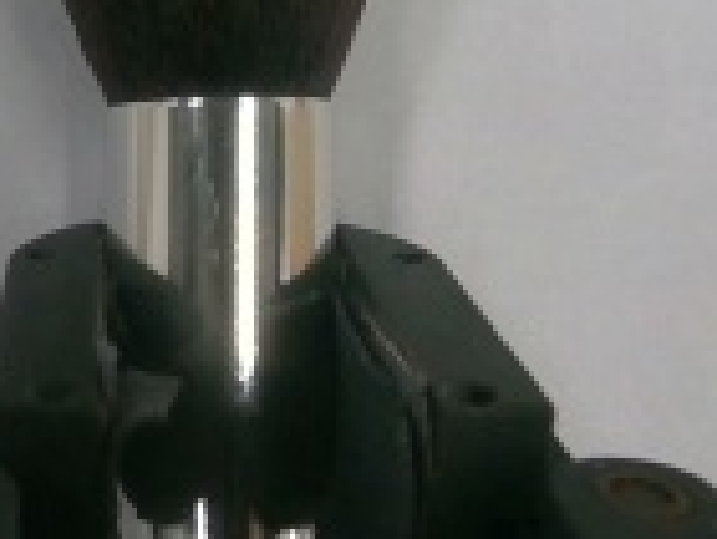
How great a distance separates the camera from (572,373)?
118mm

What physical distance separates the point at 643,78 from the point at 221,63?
0.057 m

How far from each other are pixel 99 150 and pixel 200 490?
41mm

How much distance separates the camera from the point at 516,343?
0.117 m

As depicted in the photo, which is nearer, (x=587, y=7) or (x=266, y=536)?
(x=266, y=536)

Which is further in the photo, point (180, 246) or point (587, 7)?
point (587, 7)

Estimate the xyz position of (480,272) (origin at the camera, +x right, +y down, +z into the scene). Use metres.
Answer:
(0.011, 0.000, 0.116)

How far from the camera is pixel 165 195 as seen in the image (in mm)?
78

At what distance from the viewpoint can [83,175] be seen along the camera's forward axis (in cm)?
10.7

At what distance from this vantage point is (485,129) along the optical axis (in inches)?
4.55

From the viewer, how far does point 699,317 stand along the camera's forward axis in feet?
0.396

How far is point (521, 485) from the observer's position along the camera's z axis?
0.239ft

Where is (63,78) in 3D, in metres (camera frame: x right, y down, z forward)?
(-0.029, -0.019, 0.106)

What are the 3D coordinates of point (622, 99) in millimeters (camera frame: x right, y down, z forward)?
(25, -17, 118)

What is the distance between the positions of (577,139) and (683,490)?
0.051m

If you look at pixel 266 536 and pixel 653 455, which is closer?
pixel 266 536

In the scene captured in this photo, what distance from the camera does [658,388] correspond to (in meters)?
0.120

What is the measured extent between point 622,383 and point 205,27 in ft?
0.211

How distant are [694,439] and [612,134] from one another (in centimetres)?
3.2

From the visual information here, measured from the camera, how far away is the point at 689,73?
0.392 ft
